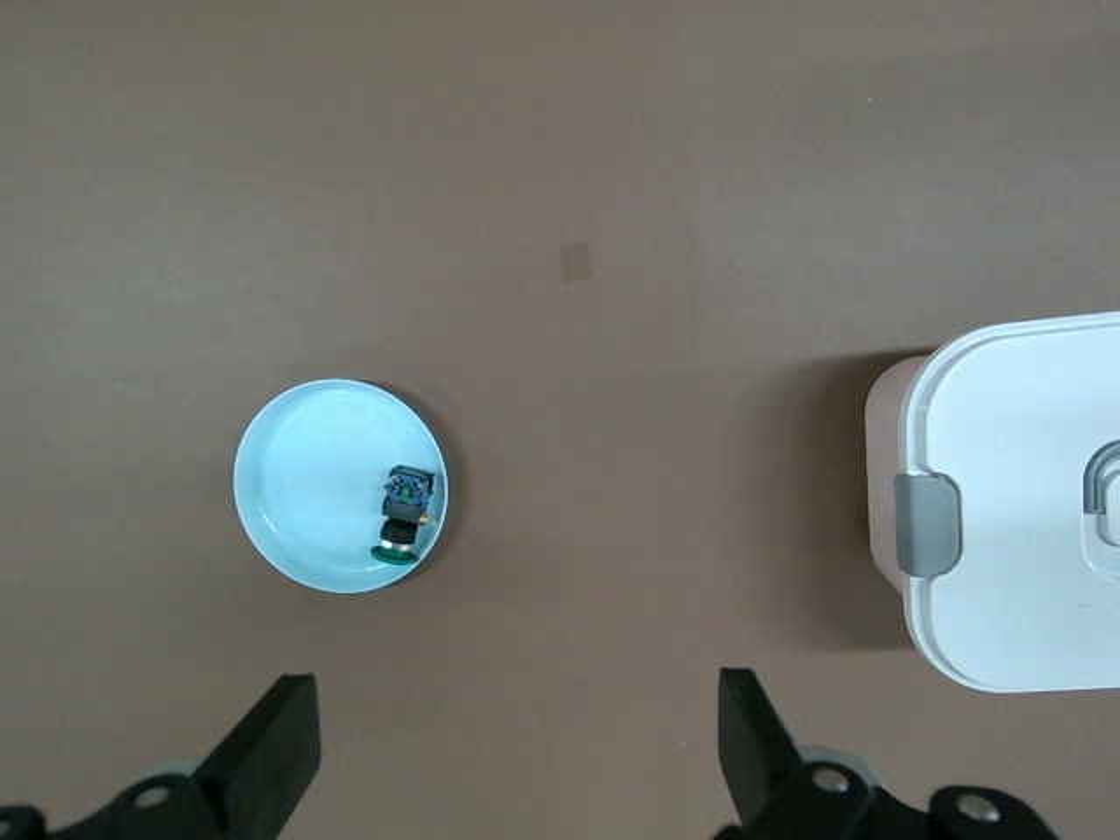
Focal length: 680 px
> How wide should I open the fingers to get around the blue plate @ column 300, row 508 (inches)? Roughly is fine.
7 in
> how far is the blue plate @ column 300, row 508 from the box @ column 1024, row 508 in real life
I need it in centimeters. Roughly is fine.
54 cm
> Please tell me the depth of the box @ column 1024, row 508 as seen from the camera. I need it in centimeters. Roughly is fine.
41 cm
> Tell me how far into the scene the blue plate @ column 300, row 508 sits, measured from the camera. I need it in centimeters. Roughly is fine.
59 cm
